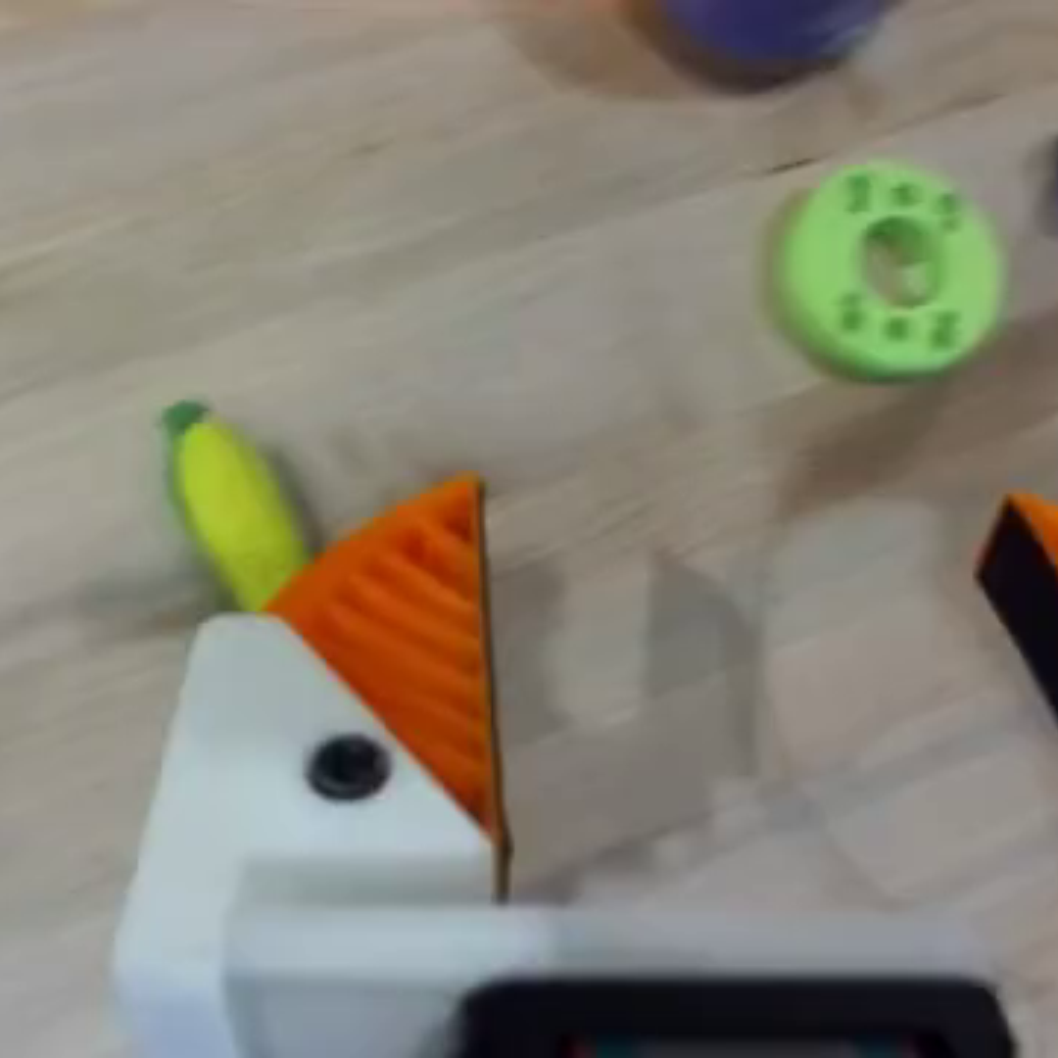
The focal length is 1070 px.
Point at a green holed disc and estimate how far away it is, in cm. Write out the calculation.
Pixel: (886, 254)
Edge pixels: (809, 198), (965, 353)
Apparent size = √((965 - 809)² + (353 - 198)²) = 220 px
Actual size ≈ 9.3 cm
Depth = focal length · actual size / apparent size = 1070 · 9.3 / 220 = 45.2 cm
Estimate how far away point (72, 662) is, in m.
0.383
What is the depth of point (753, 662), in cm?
42.0
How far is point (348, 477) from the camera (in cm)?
41.4
